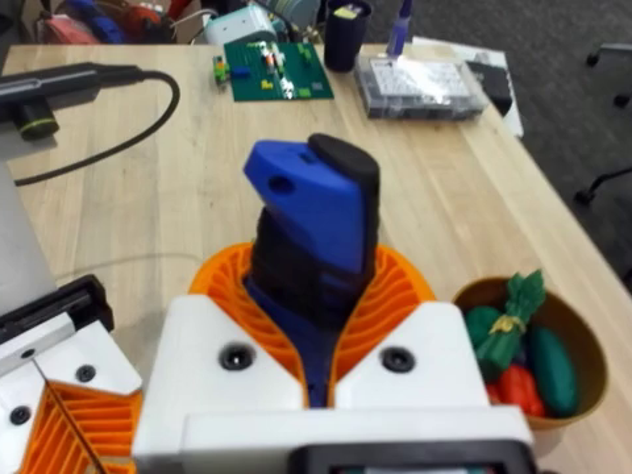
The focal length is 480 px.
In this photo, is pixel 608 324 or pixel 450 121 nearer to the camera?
pixel 608 324

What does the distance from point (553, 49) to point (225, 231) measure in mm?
2610

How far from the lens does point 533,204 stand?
2.264ft

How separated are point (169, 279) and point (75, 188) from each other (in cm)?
18.9

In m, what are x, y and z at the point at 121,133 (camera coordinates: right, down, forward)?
(-0.276, -0.147, 0.675)

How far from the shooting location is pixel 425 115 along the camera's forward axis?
0.770m

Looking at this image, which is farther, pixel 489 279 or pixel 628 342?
pixel 628 342

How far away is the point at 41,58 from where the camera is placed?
0.762 meters

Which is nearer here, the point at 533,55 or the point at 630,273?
the point at 630,273

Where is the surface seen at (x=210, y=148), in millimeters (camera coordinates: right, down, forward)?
(-152, -127, 683)

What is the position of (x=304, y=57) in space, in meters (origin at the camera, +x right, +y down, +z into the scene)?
(-0.020, -0.321, 0.853)

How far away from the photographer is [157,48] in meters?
0.826

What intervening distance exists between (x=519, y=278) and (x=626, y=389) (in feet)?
0.654

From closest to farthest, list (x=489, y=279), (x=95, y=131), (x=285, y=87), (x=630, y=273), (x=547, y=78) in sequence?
(x=489, y=279)
(x=95, y=131)
(x=285, y=87)
(x=630, y=273)
(x=547, y=78)

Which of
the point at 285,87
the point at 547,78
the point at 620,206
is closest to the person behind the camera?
the point at 285,87

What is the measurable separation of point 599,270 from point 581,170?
153.0 cm

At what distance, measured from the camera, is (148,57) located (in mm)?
804

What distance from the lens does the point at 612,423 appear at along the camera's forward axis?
0.499 meters

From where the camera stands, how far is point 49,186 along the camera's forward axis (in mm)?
597

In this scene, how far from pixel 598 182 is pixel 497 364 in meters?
1.690

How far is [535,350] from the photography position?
46.1 cm

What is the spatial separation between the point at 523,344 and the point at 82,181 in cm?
54.9

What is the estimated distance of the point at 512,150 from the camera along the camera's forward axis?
76.6 centimetres
